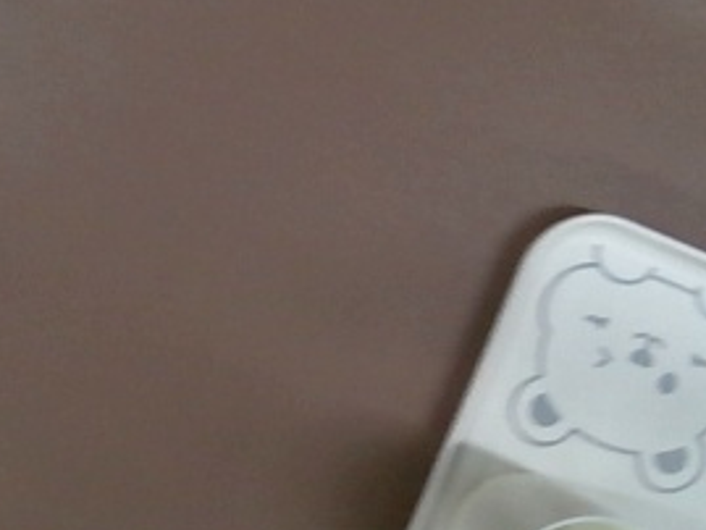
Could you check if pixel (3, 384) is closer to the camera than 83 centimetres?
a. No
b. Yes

b

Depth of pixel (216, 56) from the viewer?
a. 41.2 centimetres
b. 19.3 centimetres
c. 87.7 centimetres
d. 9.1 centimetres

a

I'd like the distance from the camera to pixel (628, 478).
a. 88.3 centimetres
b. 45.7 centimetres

b

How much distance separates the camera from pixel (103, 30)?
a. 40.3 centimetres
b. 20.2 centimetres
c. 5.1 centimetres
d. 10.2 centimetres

a

